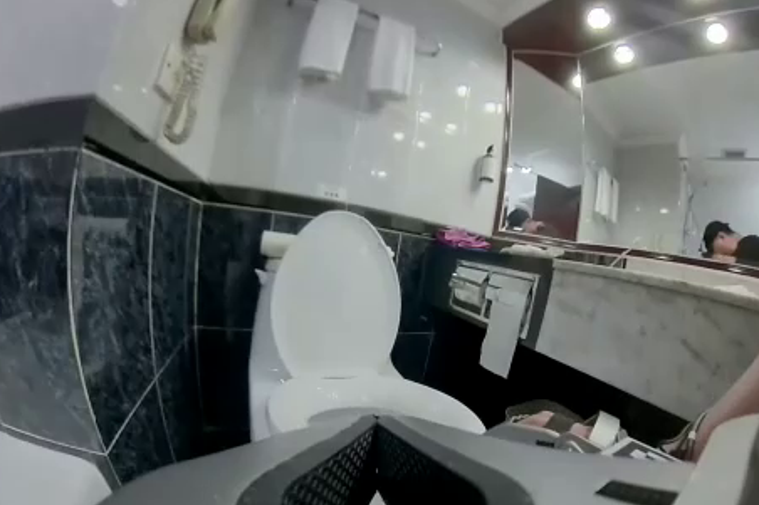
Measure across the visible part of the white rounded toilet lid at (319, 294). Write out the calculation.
True size: about 34.2 cm
Endpoints: (272, 294), (398, 294)
Size in the image = 398 - 272 = 126 px
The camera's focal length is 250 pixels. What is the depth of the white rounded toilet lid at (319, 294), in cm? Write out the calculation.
Distance = focal length * true size / size in the image = 250 * 34.2 / 126 = 67.9 cm
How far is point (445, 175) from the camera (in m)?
0.966
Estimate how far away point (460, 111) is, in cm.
93.1
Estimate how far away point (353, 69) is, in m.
0.742
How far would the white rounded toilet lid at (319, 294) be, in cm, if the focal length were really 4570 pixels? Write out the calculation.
Distance = focal length * true size / size in the image = 4570 * 34.2 / 126 = 1240.4 cm
